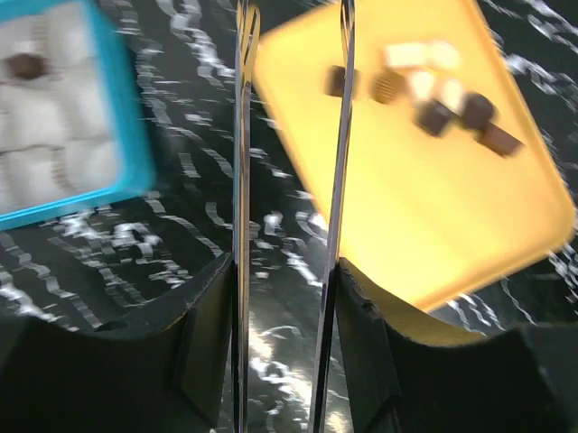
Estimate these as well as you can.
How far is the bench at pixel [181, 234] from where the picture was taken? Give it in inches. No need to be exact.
It's 14 in away.

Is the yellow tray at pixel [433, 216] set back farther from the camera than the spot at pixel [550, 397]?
yes

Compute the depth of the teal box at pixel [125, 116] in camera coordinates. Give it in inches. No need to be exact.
It's 13 in away.

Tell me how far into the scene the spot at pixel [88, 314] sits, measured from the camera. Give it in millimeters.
Maybe 358 mm.

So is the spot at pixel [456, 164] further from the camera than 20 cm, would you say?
yes

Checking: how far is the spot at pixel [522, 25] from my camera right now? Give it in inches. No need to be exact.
I'd estimate 14 in.

